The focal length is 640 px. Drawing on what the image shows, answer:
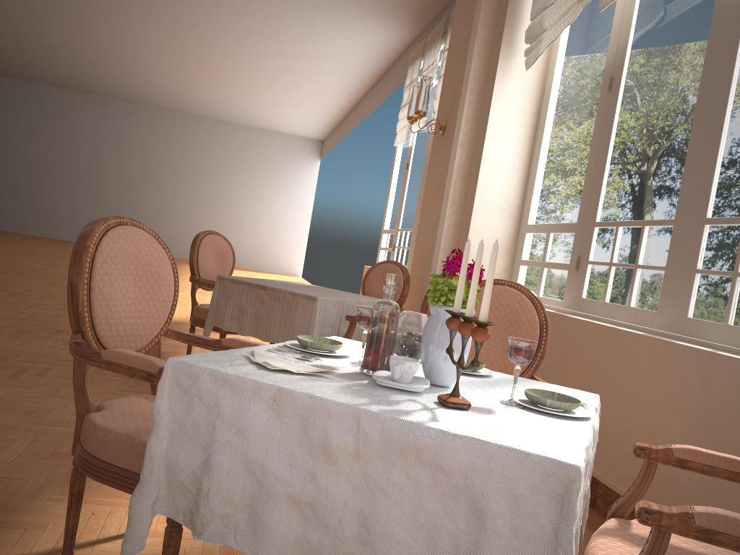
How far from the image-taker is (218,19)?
940 cm

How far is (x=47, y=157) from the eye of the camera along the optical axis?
56.2 ft

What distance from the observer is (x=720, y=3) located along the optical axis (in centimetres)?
274

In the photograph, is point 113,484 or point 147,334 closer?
point 113,484

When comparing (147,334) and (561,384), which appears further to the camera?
(561,384)

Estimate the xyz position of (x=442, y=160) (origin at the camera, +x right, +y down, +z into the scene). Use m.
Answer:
(0.52, -0.90, 4.63)

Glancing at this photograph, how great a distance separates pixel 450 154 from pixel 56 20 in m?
9.39

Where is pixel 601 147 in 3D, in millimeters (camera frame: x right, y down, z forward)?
(1264, -754, 3496)

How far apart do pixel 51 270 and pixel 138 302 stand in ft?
26.9

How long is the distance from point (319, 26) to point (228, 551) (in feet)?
27.5

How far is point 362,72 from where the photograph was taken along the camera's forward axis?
1092 centimetres

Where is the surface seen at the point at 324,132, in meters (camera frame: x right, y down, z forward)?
(-1.21, -4.09, 17.15)

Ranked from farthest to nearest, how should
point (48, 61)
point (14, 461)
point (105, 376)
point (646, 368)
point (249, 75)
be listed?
point (48, 61) > point (249, 75) > point (105, 376) > point (646, 368) > point (14, 461)

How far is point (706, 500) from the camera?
7.21 feet

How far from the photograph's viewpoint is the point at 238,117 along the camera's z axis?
17.0 metres

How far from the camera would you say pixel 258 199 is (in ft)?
60.0

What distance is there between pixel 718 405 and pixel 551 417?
127cm

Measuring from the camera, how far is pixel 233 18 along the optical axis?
9269 mm

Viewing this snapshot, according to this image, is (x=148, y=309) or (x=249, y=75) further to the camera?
(x=249, y=75)

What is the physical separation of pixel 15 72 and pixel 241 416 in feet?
59.1

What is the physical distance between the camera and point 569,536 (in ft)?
3.12

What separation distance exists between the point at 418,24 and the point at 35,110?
1293 centimetres

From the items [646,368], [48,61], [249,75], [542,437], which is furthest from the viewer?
[48,61]
